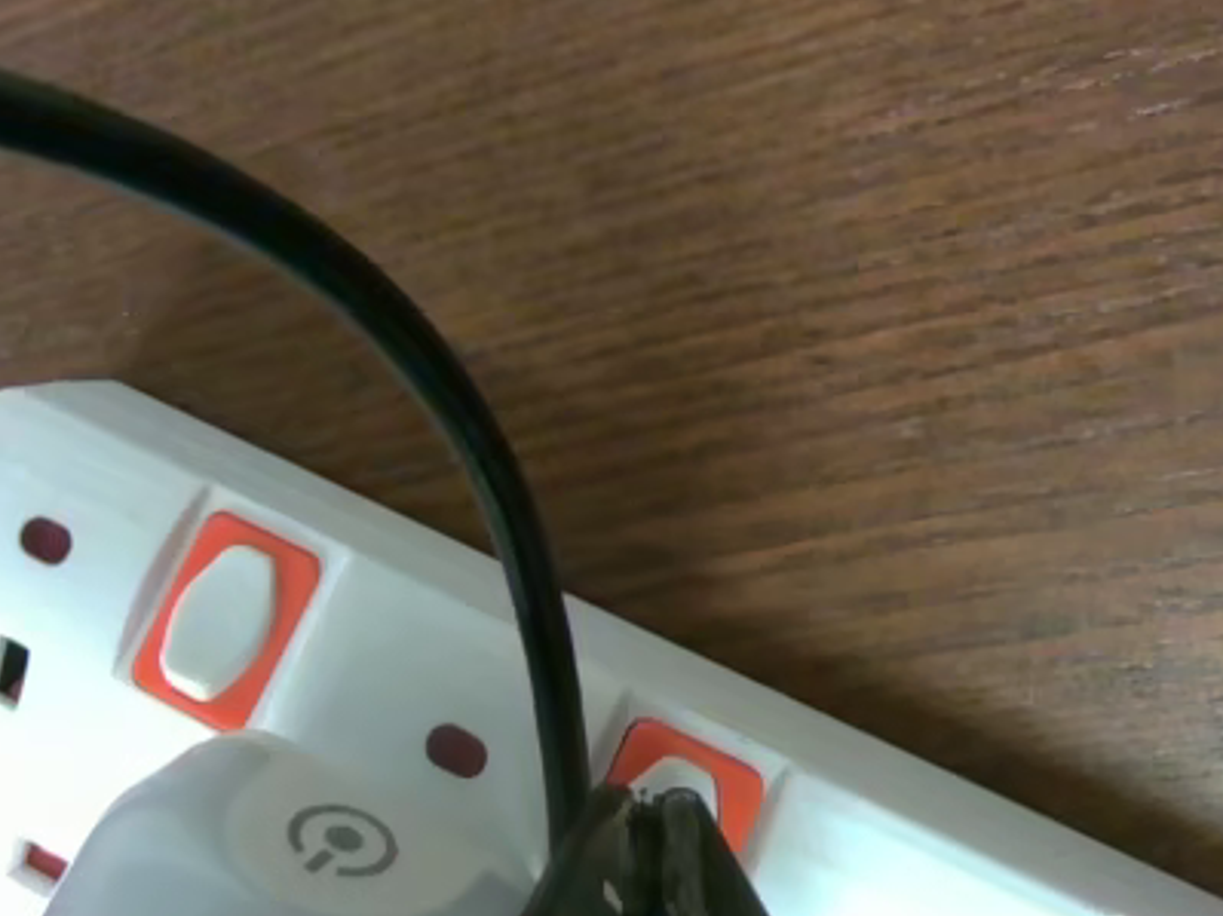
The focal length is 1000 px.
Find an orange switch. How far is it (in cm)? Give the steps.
Position in the image: (657, 749)
Endpoints: (624, 743), (755, 816)
Apparent size = sqrt((755 - 624)^2 + (816 - 743)^2) = 150 px
Physical size ≈ 1.5 cm
Distance = focal length * physical size / apparent size = 1000 * 1.5 / 150 = 10.0 cm
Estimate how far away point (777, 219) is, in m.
0.12
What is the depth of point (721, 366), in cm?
11.9
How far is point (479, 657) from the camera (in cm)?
10.6
